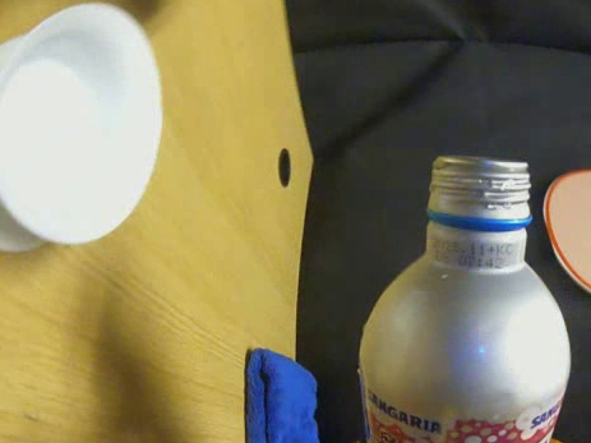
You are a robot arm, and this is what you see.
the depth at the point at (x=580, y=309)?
about 408 millimeters
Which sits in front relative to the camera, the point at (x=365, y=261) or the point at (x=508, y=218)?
the point at (x=508, y=218)
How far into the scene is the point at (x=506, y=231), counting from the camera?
about 84 millimeters
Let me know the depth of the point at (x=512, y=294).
about 83 millimeters
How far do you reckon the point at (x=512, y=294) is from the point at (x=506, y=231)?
about 17 millimeters
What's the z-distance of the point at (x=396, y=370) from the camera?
about 87 millimeters
